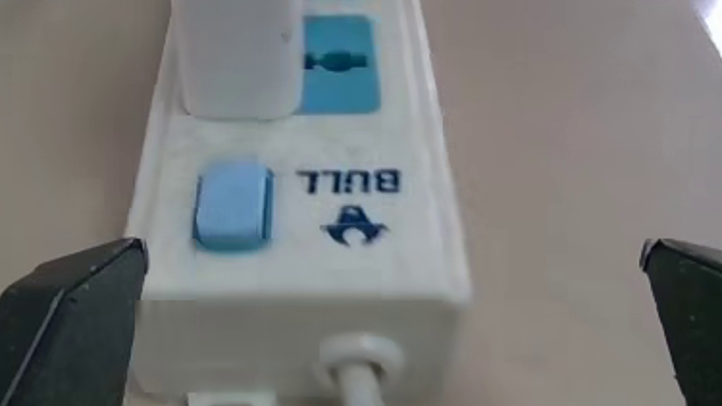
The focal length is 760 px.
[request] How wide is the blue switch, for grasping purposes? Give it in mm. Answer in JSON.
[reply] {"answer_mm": 13}
